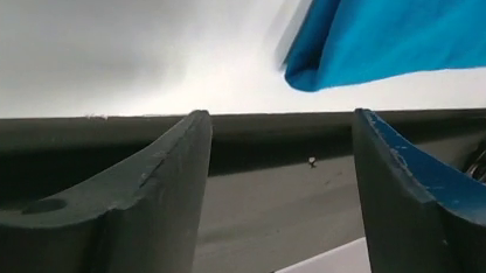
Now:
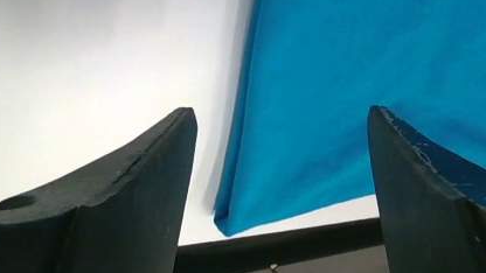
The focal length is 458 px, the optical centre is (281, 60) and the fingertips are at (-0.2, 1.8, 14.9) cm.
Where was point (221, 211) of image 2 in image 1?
[298, 62]
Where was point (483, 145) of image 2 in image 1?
out of view
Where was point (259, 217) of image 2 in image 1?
[351, 69]
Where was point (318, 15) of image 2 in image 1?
out of view
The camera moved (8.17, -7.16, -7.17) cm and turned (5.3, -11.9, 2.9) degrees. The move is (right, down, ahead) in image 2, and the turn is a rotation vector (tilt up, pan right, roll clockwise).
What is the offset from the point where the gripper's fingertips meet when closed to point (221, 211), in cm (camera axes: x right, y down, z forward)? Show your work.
Match in image 1: (298, 62)
Lens distortion: small
With the camera's turn undone = (298, 62) rotated by (-5.3, 11.9, -2.9) degrees = (397, 102)
Parallax in x = 397 - 221 = 176 px
Pixels from centre = 397 - 281 = 116 px
Depth = (focal length · move right - pixels from centre · move ahead) / parallax = (458 · 8.17 - 116 · (-7.17)) / 176 = (3741.86 - (-831.72)) / 176 = 4573.58 / 176 = 26.0 cm
Right of the camera = (x - centre x) · depth / focal length = (221 - 281) · 26.0 / 458 = -3.4 cm
Down from the camera = (y - centre y) · depth / focal length = (211 - 60) · 26.0 / 458 = 8.6 cm
From the fingertips = (right, down, depth) - fingertips = (-3.4, 8.6, 26.0) - (-0.2, 1.8, 14.9) = (-3.2, 6.8, 11.1) cm
Would closing now pinch that exact spot? no
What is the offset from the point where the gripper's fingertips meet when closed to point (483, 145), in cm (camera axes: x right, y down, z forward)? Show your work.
Match in image 1: out of view, so can't triangulate
Depth ≈ 32.5 cm
Right of the camera ≈ 14.5 cm
Down from the camera ≈ 6.1 cm
From the fingertips = (right, down, depth) - fingertips = (14.5, 6.1, 32.5) - (-0.2, 1.8, 14.9) = (14.7, 4.3, 17.6) cm
Would closing now pinch that exact spot? no
